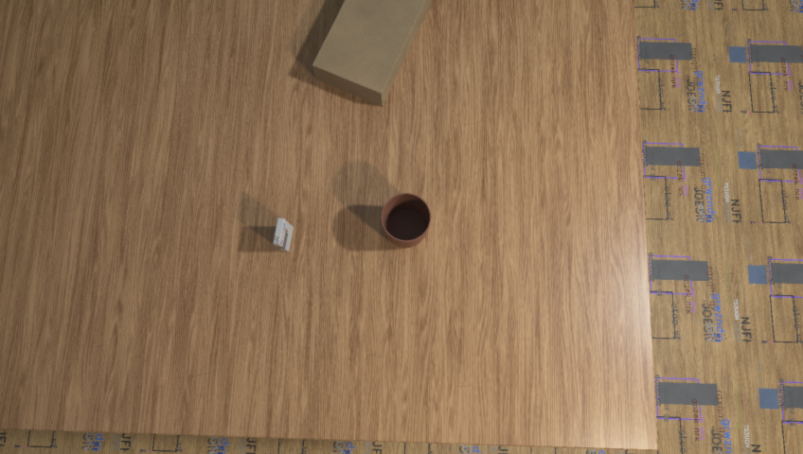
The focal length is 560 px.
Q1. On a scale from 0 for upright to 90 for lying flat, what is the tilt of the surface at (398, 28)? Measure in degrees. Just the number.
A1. 90

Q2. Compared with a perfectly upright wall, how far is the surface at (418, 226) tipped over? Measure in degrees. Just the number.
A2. 90

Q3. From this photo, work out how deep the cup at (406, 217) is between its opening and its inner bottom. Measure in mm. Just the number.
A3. 80

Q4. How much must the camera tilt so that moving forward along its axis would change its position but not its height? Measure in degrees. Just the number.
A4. 79

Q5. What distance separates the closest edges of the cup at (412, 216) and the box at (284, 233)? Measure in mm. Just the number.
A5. 135

